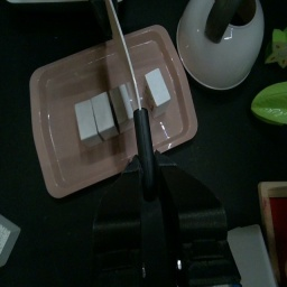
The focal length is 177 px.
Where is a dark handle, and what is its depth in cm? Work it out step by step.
Pixel: (220, 22)
Opposite edges: (210, 12), (229, 22)
Span in the image = √((229 - 210)² + (22 - 12)²) = 21 px
True span ≈ 2.4 cm
Distance from the camera = focal length · true span / span in the image = 177 · 2.4 / 21 = 20.2 cm
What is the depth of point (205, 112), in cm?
27.9
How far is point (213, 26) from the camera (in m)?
0.220
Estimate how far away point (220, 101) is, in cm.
28.5
